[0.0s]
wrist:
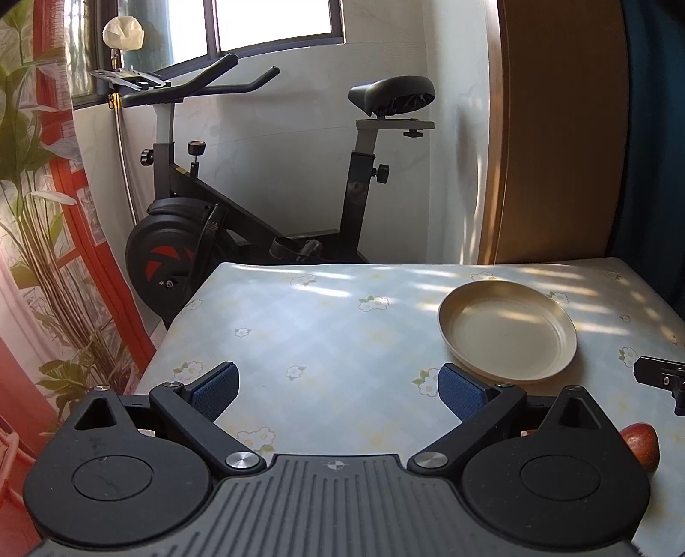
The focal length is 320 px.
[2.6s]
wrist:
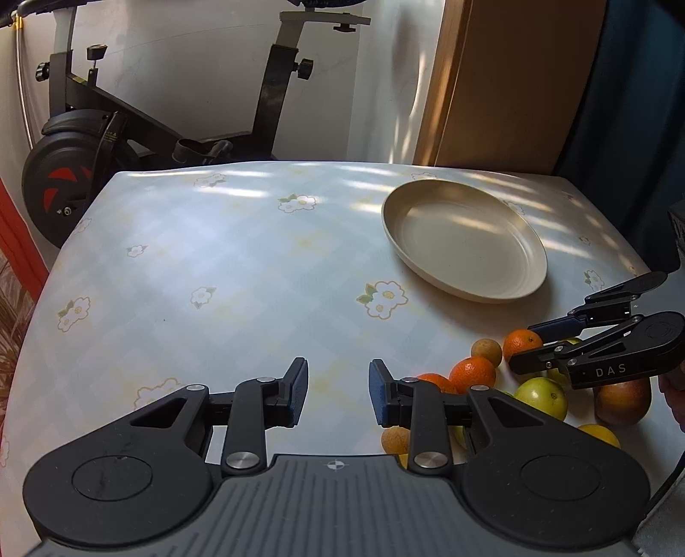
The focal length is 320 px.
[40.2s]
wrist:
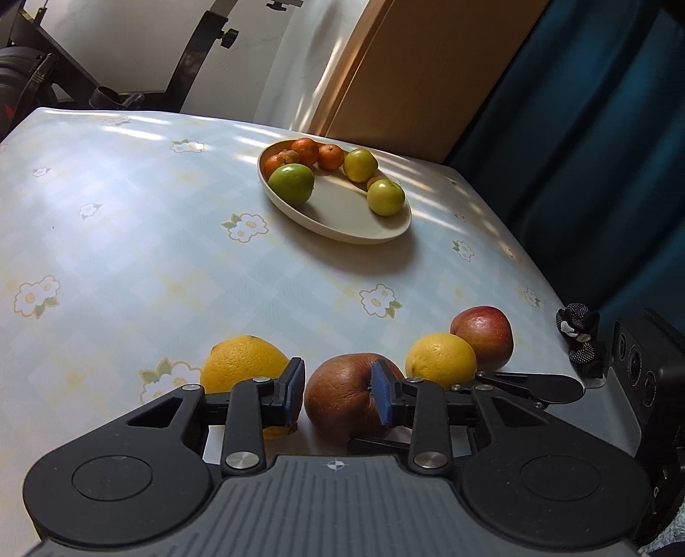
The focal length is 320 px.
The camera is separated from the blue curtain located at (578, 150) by 475mm.
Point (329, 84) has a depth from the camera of 515mm.
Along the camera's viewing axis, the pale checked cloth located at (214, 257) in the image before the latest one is 302mm out.
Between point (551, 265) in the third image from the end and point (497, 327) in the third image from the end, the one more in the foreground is point (497, 327) in the third image from the end.
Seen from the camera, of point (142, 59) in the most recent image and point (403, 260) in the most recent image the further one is point (142, 59) in the most recent image.
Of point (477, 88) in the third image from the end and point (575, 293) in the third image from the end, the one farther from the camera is point (477, 88) in the third image from the end.
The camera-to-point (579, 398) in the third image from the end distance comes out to 72mm.
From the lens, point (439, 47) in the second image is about 391mm away.
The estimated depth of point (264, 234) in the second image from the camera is 330mm.
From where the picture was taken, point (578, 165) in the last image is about 482mm away.
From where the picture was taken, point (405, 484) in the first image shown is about 53mm away.
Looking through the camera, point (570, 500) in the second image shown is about 38mm away.
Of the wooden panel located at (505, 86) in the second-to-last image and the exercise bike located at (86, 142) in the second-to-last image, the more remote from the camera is the exercise bike.
